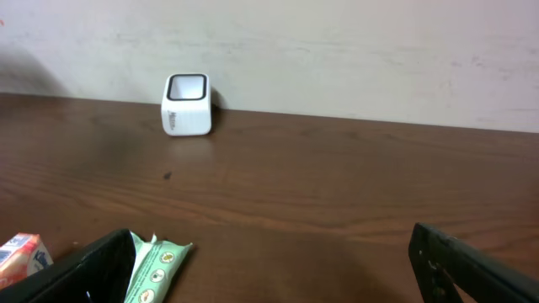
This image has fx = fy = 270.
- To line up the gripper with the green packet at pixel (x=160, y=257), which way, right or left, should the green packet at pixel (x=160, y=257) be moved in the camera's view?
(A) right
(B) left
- A
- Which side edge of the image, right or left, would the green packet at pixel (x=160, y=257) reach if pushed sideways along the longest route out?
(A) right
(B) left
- A
